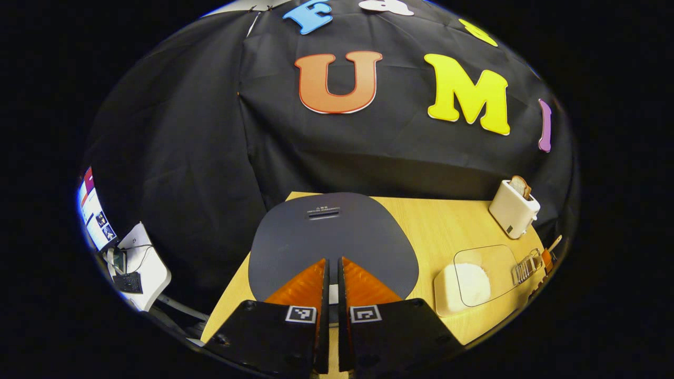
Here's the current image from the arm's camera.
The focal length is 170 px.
[request] Depth estimate for the spot at pixel 237,103, please.
[reply] 54.0 centimetres
[request] Depth estimate for the spot at pixel 220,128, please.
[reply] 52.0 centimetres
[request] Depth estimate for the spot at pixel 224,231, please.
[reply] 64.8 centimetres
[request] Depth estimate for the spot at pixel 246,91, please.
[reply] 51.5 centimetres
[request] Depth estimate for the spot at pixel 373,66, please.
[reply] 38.4 centimetres
[request] Depth estimate for the spot at pixel 329,132, please.
[reply] 53.1 centimetres
